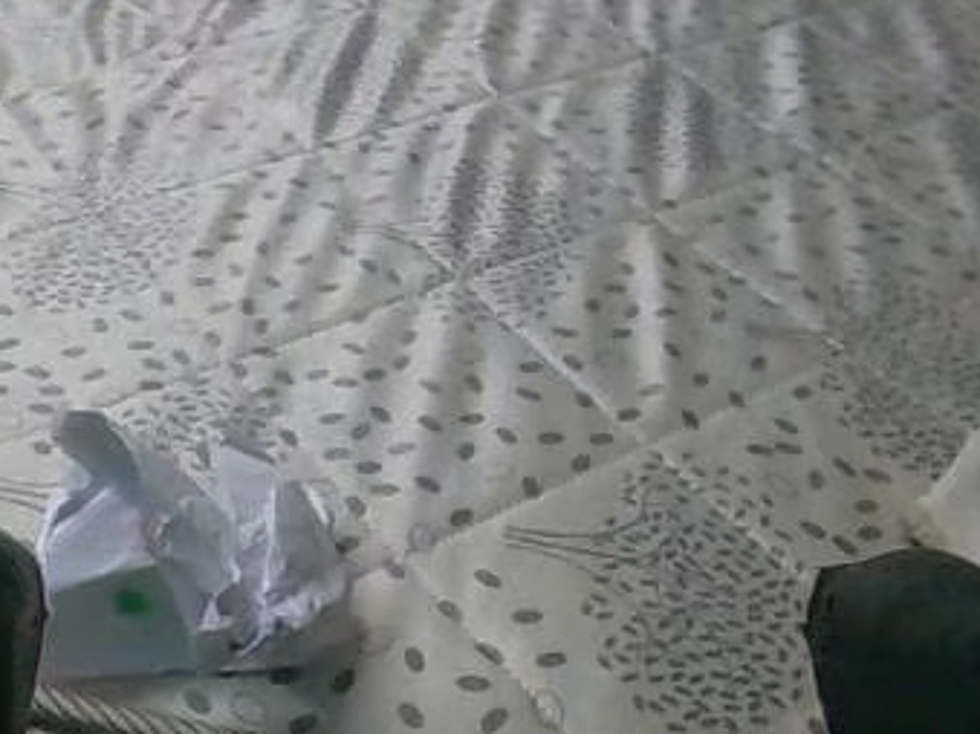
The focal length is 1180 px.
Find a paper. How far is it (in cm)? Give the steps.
Location: (177, 573)
Edges: (41, 545), (333, 538)
Apparent size = √((333 − 41)² + (545 − 538)²) = 292 px
Actual size ≈ 7.4 cm
Distance = focal length × actual size / apparent size = 1180 × 7.4 / 292 = 29.9 cm
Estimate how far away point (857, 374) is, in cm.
42.5
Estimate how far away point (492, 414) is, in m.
0.40
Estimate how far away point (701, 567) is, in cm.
36.0
